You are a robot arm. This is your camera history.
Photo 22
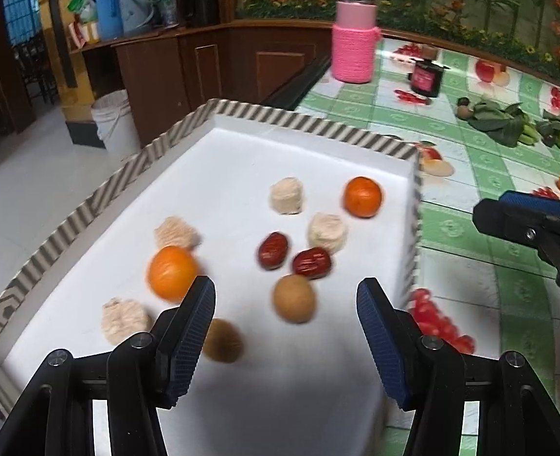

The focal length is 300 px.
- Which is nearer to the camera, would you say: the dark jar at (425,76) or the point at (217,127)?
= point at (217,127)
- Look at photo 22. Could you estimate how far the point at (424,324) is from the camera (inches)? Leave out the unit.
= 6.9
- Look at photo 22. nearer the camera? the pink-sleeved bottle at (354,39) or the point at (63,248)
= point at (63,248)
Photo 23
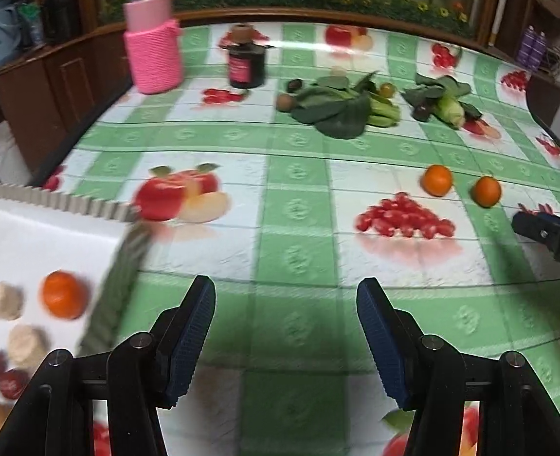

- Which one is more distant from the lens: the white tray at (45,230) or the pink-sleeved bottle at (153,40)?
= pink-sleeved bottle
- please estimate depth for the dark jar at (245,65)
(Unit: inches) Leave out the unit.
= 14.4
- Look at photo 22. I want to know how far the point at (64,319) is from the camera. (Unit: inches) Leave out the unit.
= 6.2
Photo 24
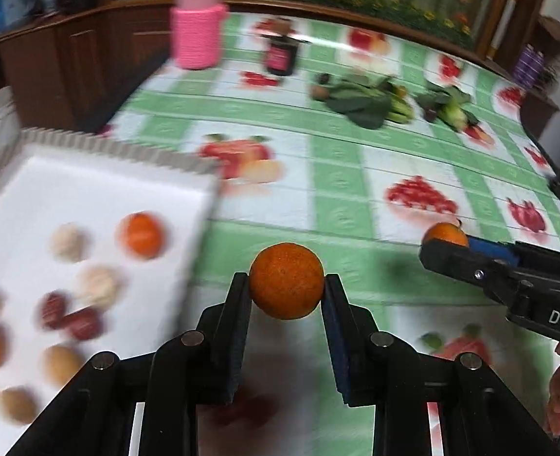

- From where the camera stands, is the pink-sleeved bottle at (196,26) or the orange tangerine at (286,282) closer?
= orange tangerine
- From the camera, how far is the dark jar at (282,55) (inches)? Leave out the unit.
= 15.8
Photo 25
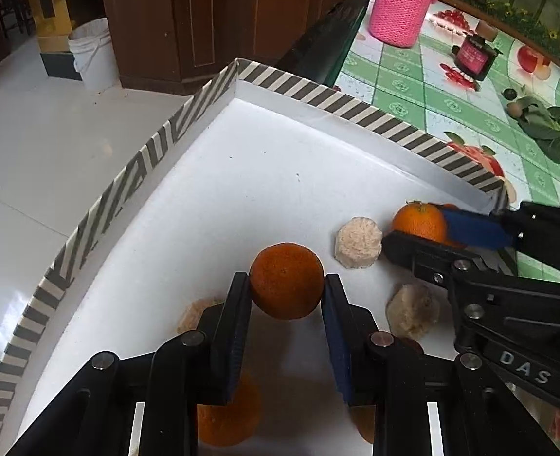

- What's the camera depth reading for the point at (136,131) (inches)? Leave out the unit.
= 48.0
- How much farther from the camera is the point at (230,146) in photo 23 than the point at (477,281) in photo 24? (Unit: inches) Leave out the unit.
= 6.6
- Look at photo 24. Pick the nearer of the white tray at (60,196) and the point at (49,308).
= point at (49,308)
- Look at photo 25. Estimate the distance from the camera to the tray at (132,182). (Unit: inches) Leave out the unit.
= 5.4
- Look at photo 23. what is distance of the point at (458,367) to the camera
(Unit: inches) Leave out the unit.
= 2.5
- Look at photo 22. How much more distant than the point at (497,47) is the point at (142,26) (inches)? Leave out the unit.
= 7.5
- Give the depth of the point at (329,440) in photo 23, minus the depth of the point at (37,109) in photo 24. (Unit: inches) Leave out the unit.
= -36.3
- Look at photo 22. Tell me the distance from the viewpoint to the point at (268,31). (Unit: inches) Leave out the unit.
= 44.6
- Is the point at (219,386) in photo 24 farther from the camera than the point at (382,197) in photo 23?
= no
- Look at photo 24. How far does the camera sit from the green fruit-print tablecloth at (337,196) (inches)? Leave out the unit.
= 10.9
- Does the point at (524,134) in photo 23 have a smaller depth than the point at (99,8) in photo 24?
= yes
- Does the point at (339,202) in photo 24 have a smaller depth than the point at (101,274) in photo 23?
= no
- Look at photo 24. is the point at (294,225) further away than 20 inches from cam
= no
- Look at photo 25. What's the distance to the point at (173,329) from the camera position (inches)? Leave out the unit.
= 5.2
